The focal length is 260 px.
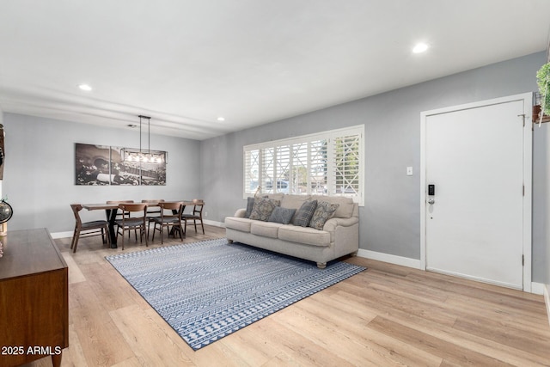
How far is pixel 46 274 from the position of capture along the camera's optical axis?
1.42 meters

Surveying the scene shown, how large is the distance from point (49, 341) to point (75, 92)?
3.79m

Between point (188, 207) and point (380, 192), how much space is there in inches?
226

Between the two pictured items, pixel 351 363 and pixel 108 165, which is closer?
pixel 351 363

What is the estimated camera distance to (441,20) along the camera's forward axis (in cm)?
222

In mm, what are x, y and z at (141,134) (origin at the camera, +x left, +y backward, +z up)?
(3467, -6766, 1271)

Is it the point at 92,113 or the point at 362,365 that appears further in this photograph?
the point at 92,113

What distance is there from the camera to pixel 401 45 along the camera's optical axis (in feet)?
8.58

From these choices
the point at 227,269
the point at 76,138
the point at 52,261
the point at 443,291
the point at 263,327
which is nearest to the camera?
the point at 52,261

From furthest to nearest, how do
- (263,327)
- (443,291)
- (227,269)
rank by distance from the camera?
(227,269) → (443,291) → (263,327)

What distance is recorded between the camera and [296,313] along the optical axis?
2340 mm

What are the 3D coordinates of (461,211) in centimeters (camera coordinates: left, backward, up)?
(-231, -324, -34)

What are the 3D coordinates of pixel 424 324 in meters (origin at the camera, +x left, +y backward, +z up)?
(-1.24, -2.15, -1.16)

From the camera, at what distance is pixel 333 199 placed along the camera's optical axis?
4.29m

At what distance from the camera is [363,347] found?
184cm

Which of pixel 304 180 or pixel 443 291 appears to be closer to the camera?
pixel 443 291

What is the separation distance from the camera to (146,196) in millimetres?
6875

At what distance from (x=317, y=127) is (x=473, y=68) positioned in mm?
2356

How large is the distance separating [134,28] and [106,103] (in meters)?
2.69

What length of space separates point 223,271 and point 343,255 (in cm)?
179

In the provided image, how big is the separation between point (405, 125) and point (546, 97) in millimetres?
2270

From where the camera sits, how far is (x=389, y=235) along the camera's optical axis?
3857 mm

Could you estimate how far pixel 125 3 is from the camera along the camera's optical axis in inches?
79.2
